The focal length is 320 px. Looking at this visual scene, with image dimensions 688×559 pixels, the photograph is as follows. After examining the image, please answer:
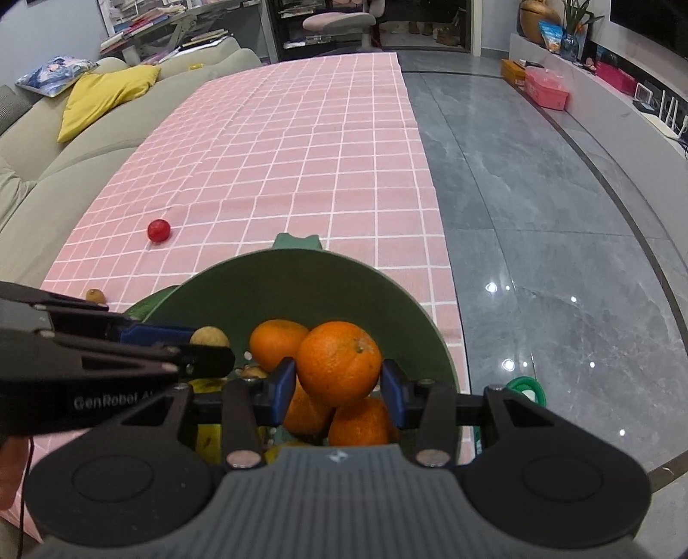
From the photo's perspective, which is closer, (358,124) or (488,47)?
(358,124)

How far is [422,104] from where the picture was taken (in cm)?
139.9

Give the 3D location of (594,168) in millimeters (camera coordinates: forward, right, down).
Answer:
(988, 1091, -520)

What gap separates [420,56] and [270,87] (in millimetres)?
2113

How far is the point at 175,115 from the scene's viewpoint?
0.664 metres

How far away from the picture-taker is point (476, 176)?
100.0 centimetres

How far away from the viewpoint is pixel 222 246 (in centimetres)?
32.9

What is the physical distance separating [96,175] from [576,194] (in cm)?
147.7

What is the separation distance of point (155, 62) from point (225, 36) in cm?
39.0

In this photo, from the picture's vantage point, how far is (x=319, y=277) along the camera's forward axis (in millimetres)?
203

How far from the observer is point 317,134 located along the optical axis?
0.453 metres

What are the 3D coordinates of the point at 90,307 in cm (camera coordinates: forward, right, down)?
(14.5, -14.4, 1.0)

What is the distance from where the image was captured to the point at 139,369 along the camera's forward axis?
0.327 ft

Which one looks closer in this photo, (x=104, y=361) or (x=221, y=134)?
(x=104, y=361)

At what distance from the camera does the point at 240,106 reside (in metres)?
0.589

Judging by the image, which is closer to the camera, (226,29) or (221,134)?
(221,134)

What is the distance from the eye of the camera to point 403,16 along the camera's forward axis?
256.3 centimetres

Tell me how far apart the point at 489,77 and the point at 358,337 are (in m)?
2.326

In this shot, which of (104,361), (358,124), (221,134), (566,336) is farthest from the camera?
(566,336)

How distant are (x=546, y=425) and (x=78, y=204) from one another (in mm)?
772

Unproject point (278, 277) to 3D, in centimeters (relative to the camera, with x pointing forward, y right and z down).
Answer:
(20.9, -4.1, -0.8)

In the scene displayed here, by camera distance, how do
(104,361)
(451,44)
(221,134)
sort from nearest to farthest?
1. (104,361)
2. (221,134)
3. (451,44)

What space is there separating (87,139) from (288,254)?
43.08 inches
